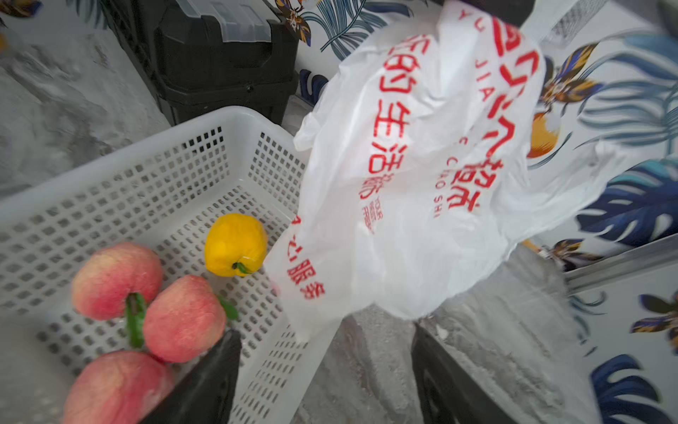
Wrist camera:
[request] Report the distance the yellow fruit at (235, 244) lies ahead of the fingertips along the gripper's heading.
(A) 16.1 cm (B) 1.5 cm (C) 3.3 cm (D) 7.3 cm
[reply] A
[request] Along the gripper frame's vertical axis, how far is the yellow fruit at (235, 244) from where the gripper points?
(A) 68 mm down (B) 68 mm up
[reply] A
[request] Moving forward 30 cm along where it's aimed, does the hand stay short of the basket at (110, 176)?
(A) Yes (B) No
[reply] B
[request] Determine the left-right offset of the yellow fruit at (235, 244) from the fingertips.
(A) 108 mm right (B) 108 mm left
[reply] B
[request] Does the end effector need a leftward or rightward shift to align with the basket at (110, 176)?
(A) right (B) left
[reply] B
